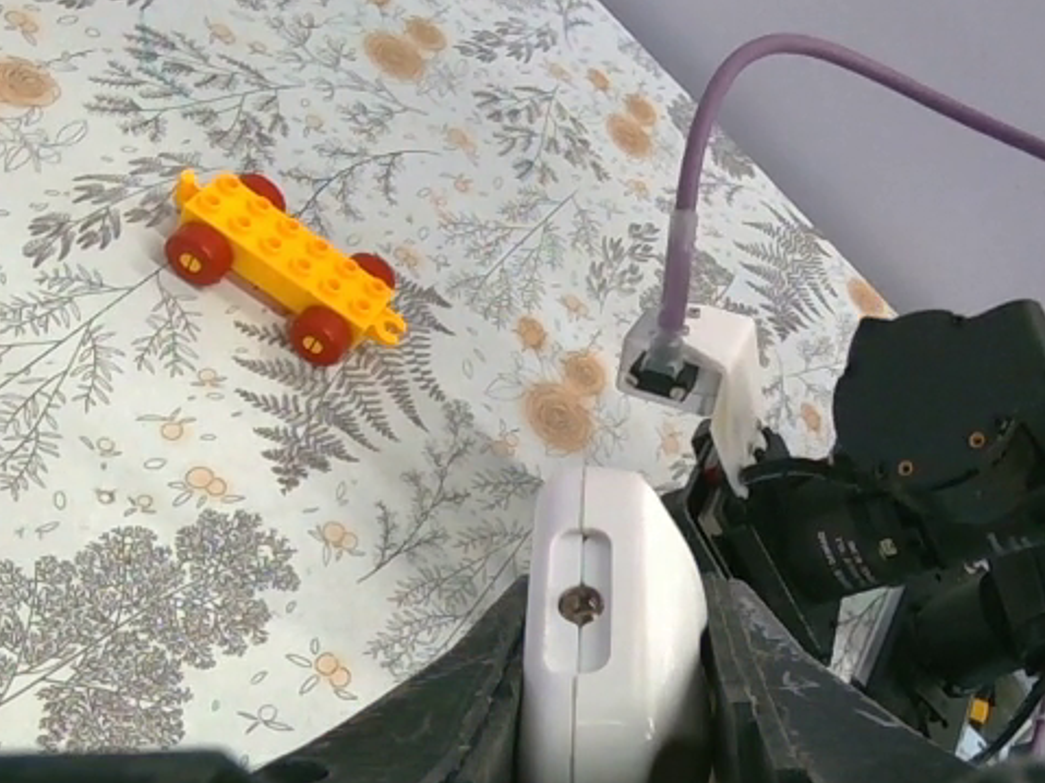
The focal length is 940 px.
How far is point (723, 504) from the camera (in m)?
0.355
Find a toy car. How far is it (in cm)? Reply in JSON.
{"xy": [241, 236], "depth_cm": 42.9}
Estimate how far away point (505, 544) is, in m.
0.470
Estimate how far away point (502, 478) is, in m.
0.487
